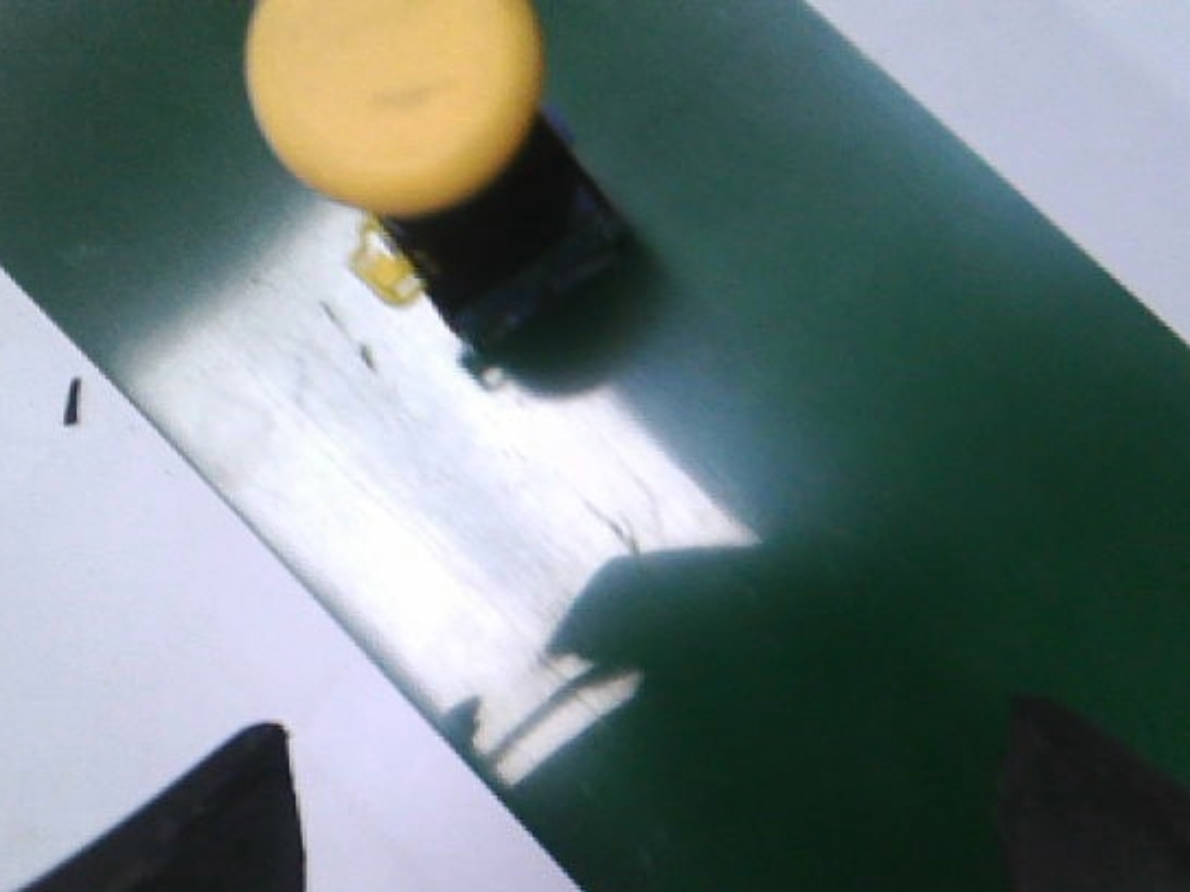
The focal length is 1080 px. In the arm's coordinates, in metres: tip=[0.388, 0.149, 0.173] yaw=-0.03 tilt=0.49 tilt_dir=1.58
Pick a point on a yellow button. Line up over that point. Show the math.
Yellow button: at (395, 104)
Going straight down, the gripper lands at: (674, 732)
Offset right in the picture ≈ -0.024 m
Offset up in the picture ≈ 0.068 m
Picture right, in the arm's axes = (cos(yaw), sin(yaw)) = (cos(-0.03), sin(-0.03)) = (1.000, -0.030)
Picture up, in the arm's axes = (-sin(yaw), cos(yaw)) = (0.030, 1.000)
Move = offset right × picture right + offset up × picture up = -0.024 × (1.000, -0.030) + 0.068 × (0.030, 1.000) = (-0.022, 0.069) m
New position = tip + move = (0.388, 0.149) + (-0.022, 0.069) = (0.366, 0.218) m
Distance to move = √((-0.022)² + 0.069²) = 0.072 m
Lined up to begin with (within 0.02 m)? 0.072 ≥ 0.02, so no
